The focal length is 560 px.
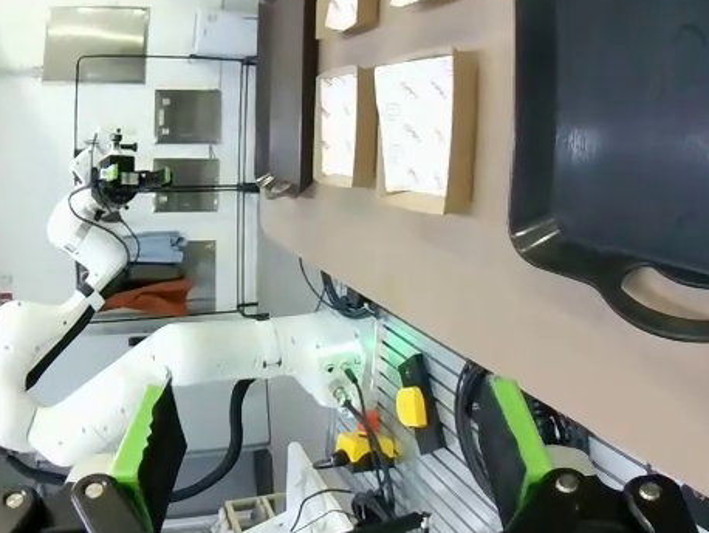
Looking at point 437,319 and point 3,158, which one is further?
point 3,158

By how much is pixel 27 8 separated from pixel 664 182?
4.156 metres

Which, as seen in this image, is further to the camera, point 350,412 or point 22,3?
point 22,3

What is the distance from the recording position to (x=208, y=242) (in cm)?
408.6

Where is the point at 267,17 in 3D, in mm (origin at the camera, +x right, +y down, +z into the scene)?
(-166, -479, 1002)

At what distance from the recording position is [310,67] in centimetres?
79.8

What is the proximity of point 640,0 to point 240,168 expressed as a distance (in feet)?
12.884

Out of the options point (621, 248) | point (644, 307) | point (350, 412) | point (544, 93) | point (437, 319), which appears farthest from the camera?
point (350, 412)

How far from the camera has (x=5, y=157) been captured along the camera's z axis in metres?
3.338

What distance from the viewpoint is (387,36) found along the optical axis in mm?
591

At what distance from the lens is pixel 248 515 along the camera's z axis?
11.562 feet

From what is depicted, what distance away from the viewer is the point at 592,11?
0.323 m

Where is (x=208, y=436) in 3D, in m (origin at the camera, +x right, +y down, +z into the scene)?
(-1.153, 1.365, 4.251)

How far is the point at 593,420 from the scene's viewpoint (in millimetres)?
354

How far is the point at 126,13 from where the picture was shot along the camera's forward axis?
11.259ft

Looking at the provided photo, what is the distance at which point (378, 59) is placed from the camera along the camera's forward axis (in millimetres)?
621

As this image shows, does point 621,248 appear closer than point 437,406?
Yes

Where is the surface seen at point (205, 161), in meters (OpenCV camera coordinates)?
(-1.083, -0.756, 3.933)

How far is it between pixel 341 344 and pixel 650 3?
803 millimetres

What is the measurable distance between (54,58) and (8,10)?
52.7 centimetres

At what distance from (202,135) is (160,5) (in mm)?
1002

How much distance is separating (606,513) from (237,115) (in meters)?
4.111

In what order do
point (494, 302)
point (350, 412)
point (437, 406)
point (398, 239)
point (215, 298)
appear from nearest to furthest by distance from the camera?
point (494, 302) → point (398, 239) → point (437, 406) → point (350, 412) → point (215, 298)
